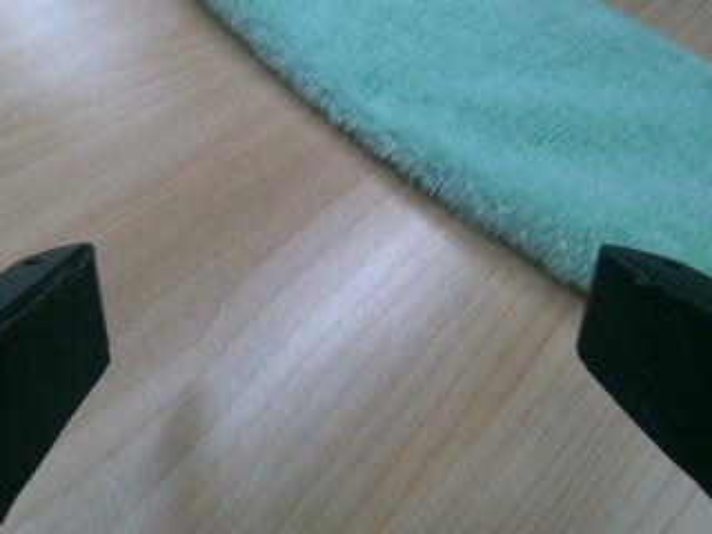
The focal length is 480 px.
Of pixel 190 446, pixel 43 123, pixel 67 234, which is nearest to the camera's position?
pixel 190 446

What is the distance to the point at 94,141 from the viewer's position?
0.162m

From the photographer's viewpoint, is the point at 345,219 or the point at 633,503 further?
the point at 345,219

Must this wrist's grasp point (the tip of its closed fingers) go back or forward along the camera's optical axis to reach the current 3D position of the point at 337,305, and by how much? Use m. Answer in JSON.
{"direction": "forward", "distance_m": 0.033}

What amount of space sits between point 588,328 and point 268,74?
14.9 cm

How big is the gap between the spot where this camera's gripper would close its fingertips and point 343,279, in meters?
0.039

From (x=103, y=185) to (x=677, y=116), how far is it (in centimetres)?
20.1

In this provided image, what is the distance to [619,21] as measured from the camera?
0.203m

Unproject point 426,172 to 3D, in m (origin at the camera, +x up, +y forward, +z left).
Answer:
(0.031, 0.163, -0.023)

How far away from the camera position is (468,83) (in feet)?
0.598

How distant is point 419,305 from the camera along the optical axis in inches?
5.65

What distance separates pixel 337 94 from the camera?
180 millimetres

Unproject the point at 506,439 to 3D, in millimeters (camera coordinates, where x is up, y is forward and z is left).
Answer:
(-44, 128, -38)

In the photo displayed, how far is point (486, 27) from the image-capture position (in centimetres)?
19.8

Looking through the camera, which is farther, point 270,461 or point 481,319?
point 481,319

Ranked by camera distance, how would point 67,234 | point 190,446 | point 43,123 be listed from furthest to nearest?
point 43,123, point 67,234, point 190,446

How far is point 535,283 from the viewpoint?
151mm

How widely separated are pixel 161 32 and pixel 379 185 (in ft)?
0.379

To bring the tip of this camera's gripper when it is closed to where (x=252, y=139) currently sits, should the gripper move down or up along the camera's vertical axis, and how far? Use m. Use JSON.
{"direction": "up", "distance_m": 0.041}

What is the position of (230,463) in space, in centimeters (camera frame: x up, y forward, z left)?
(-4.9, 11.8, 3.1)

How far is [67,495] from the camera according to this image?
0.361ft

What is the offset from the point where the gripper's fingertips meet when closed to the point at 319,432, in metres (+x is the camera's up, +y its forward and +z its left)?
(-0.047, 0.016, 0.004)

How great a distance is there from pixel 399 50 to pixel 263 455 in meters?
0.159

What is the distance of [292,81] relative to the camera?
183 mm

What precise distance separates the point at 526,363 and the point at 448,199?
56 mm

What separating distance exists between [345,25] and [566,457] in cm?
17.6
